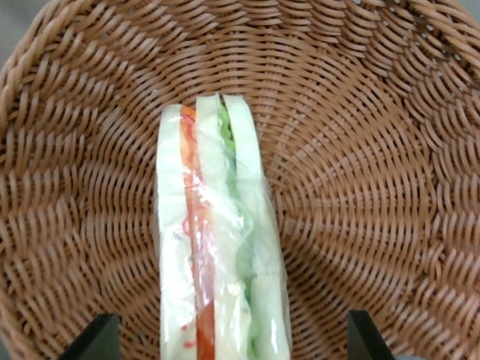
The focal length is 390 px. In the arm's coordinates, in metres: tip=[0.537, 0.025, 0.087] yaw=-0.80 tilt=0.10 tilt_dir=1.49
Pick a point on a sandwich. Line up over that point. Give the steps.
Sandwich: pixel (223, 261)
Going straight down, the gripper lands at: (230, 299)
Error right in the image ≈ 0.000 m
Error up in the image ≈ 0.021 m
Image right, in the arm's axes = (cos(yaw), sin(yaw)) = (cos(-0.80), sin(-0.80)) = (0.697, -0.717)
Image up, in the arm's axes = (-sin(yaw), cos(yaw)) = (0.717, 0.697)
Move = error right · image right + error up · image up = 0.000 · (0.697, -0.717) + 0.021 · (0.717, 0.697) = (0.015, 0.015) m
Target = tip + move = (0.537, 0.025) + (0.015, 0.015) = (0.552, 0.040) m
Length of the move = √(0.015² + 0.015²) = 0.021 m
Lined up before the move (within 0.02 m)? 0.021 ≥ 0.02, so no
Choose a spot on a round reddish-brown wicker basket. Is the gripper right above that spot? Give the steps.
Round reddish-brown wicker basket: pixel (417, 129)
Going straight down, the gripper lands at: (230, 299)
Error right in the image ≈ 0.100 m
Error up in the image ≈ 0.071 m
Image right, in the arm's axes = (cos(yaw), sin(yaw)) = (cos(-0.80), sin(-0.80)) = (0.697, -0.717)
Image up, in the arm's axes = (-sin(yaw), cos(yaw)) = (0.717, 0.697)
Move = error right · image right + error up · image up = 0.100 · (0.697, -0.717) + 0.071 · (0.717, 0.697) = (0.121, -0.022) m
Target = tip + move = (0.537, 0.025) + (0.121, -0.022) = (0.658, 0.003) m
Length of the move = √(0.121² + (-0.022)²) = 0.123 m
Lined up (within 0.02 m)? 0.123 ≥ 0.02, so no
